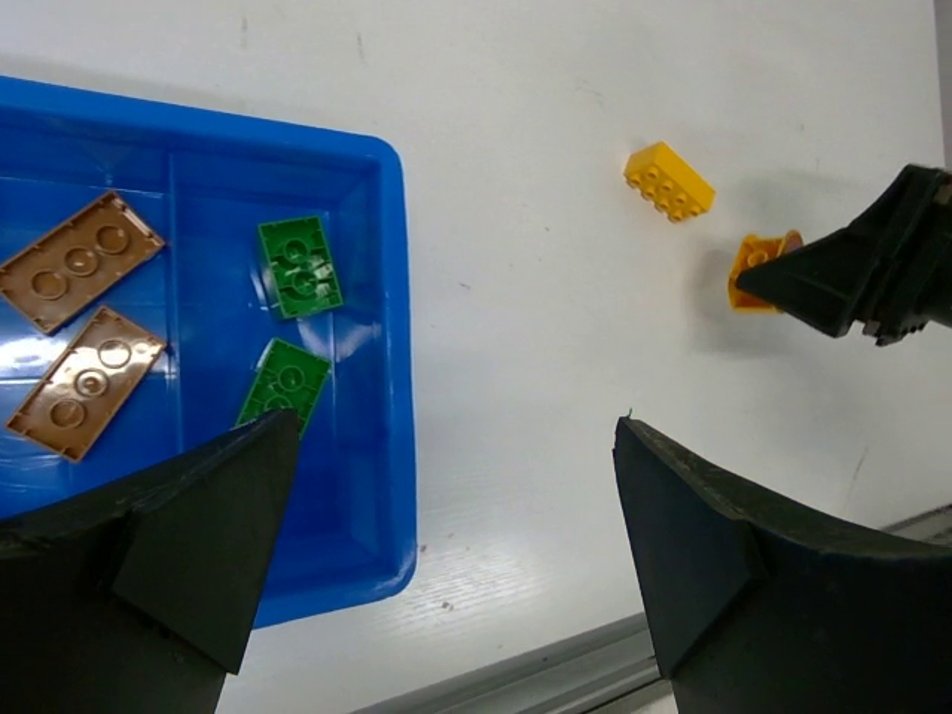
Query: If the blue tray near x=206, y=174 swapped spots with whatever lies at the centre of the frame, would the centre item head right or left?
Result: left
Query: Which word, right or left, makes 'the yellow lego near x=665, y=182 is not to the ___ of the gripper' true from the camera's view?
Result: left
